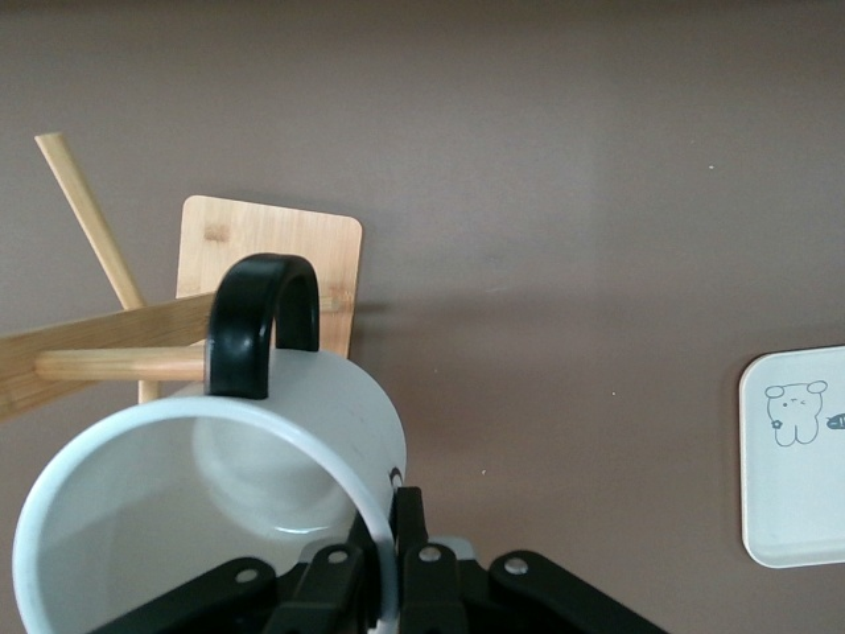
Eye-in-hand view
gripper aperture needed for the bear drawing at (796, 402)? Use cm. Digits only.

4.9

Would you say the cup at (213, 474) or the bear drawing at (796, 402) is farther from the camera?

bear drawing

